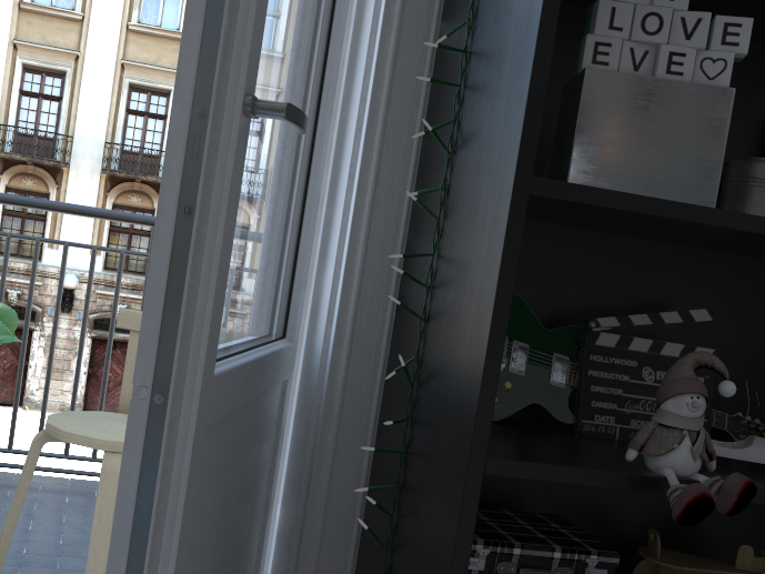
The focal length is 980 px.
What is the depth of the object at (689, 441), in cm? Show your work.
Opposite edges: (693, 351), (728, 516)
Real size ≈ 18.6 cm
Apparent size = √((728 - 693)² + (516 - 351)²) = 169 px
Distance = focal length · real size / apparent size = 980 · 18.6 / 169 = 107.9 cm
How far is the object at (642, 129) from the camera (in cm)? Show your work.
Opposite edges: (558, 119), (726, 147)
Real size ≈ 20.1 cm
Apparent size = √((726 - 558)² + (147 - 119)²) = 170 px
Distance = focal length · real size / apparent size = 980 · 20.1 / 170 = 115.9 cm
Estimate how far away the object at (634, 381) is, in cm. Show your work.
Opposite edges: (580, 352), (713, 352)
Real size ≈ 18.3 cm
Apparent size = 713 - 580 = 133 px
Distance = focal length · real size / apparent size = 980 · 18.3 / 133 = 134.8 cm
